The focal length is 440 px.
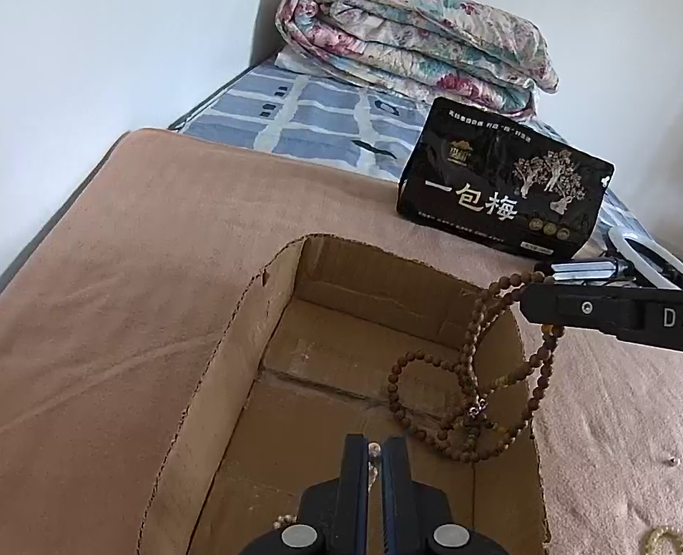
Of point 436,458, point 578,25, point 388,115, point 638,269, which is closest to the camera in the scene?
point 436,458

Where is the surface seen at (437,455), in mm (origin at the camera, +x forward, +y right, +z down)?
(259, 61, 112)

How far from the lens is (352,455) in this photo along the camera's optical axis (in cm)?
10.2

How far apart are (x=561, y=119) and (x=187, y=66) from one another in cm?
145.9

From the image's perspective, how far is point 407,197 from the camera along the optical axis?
19.57 inches

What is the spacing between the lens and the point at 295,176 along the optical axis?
0.517 meters

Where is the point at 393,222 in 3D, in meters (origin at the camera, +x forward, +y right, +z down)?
(0.498, 0.059, -0.063)

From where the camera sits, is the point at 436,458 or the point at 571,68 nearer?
the point at 436,458

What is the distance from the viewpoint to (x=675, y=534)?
0.775ft

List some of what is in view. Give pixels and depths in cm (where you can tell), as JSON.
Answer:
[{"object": "wooden bead necklace", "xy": [474, 387]}, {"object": "cardboard box", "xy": [227, 401], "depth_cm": 23.3}]

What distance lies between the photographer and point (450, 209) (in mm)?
495

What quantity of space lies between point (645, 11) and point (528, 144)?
4.971 feet

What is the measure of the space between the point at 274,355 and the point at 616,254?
1.902 feet

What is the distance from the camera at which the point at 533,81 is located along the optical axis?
40.05 inches

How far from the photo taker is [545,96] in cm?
148.2

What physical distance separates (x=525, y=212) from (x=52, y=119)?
1.662 feet

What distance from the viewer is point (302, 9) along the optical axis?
0.927m

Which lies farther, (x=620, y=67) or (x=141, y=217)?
(x=620, y=67)
